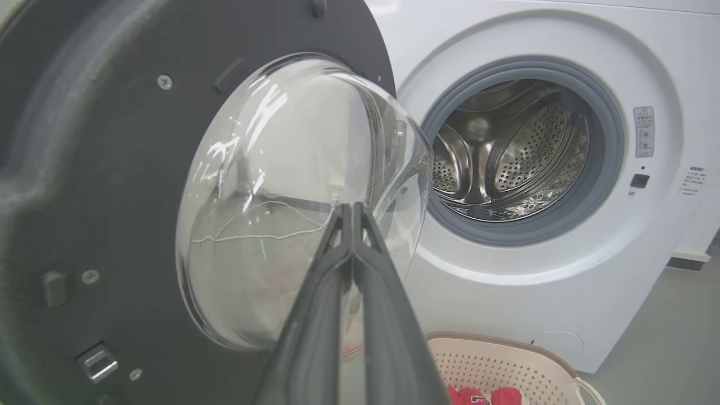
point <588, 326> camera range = 55 centimetres.
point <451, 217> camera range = 56 centimetres.
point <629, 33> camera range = 36 centimetres.
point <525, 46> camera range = 42 centimetres.
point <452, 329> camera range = 64 centimetres.
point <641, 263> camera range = 47 centimetres.
